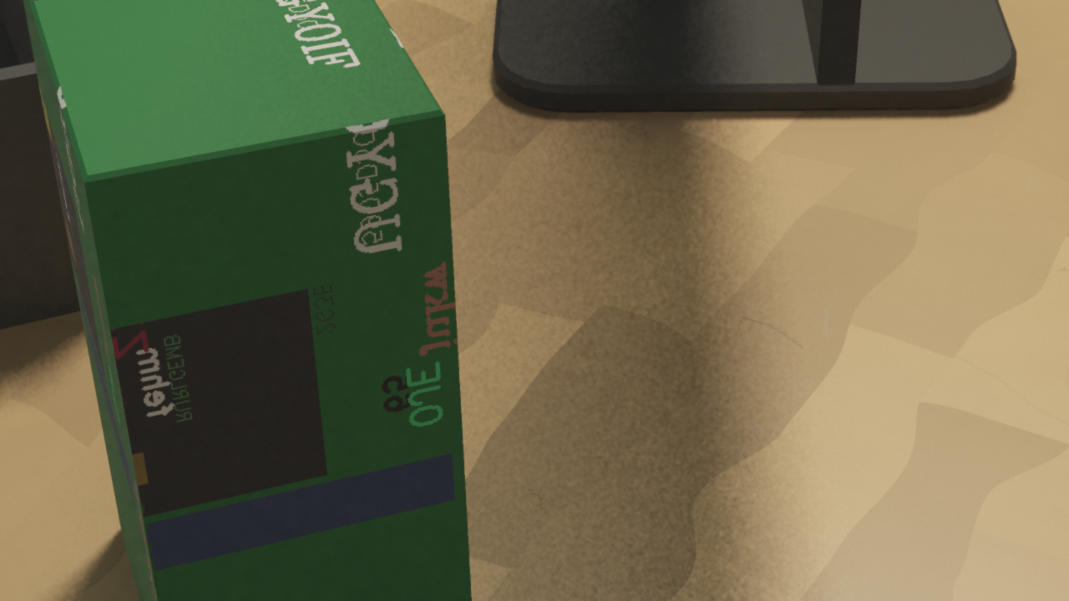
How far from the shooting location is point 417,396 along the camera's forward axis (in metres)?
0.380

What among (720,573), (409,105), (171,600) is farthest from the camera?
(720,573)

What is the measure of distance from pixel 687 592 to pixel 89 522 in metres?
0.146

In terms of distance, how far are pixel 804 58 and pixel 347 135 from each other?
1.107 ft

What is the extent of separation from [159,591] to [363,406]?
53 millimetres

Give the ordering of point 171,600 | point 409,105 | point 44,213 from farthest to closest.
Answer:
point 44,213, point 171,600, point 409,105

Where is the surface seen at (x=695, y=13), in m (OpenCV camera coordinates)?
(0.054, -0.096, 0.683)

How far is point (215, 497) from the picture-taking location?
37.7 centimetres

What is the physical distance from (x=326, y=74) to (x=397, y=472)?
0.079 meters

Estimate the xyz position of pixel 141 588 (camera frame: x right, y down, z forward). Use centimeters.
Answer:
(-8.6, 6.3, 44.6)

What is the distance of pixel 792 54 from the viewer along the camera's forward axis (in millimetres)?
658

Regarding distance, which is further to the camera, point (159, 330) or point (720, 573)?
point (720, 573)

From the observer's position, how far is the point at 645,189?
612 millimetres

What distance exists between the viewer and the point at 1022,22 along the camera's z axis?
2.276 ft

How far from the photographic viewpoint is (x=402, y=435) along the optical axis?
383 mm

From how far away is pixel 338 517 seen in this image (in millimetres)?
389

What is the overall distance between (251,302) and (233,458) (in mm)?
34

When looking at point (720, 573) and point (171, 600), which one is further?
point (720, 573)

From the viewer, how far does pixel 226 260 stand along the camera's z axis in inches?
13.76

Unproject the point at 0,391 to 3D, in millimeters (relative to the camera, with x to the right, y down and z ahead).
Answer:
(-141, 24, 537)

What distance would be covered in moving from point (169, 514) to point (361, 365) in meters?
0.045

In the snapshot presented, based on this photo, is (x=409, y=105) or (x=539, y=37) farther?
(x=539, y=37)

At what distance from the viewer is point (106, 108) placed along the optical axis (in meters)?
0.351
